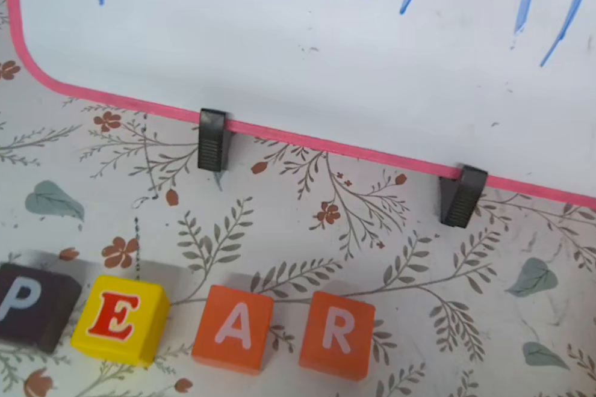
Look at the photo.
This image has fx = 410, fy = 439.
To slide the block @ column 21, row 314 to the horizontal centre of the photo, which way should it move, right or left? right
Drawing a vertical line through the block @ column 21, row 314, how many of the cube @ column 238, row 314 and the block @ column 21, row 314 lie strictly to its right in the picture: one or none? one
